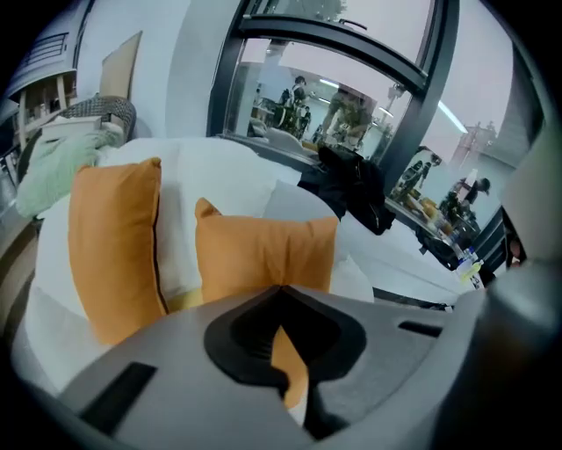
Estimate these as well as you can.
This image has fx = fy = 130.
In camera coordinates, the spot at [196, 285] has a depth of 30.6 cm.
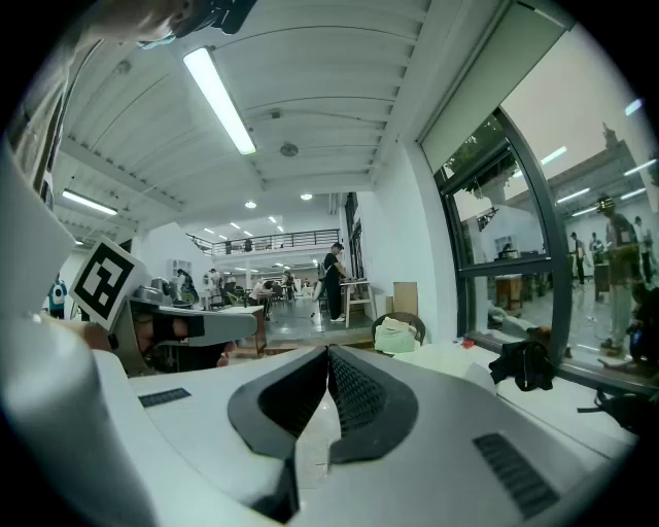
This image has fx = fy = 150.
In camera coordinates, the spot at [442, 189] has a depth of 128.2 cm.
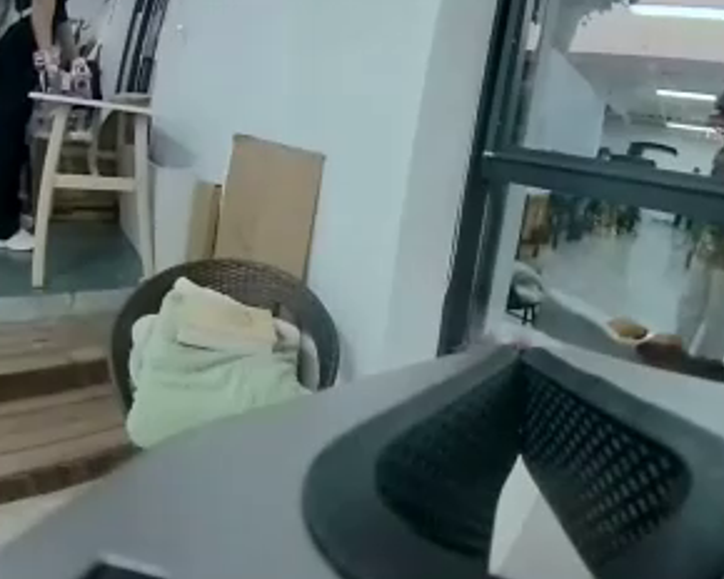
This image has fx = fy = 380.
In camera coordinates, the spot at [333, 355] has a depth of 103.3 cm.
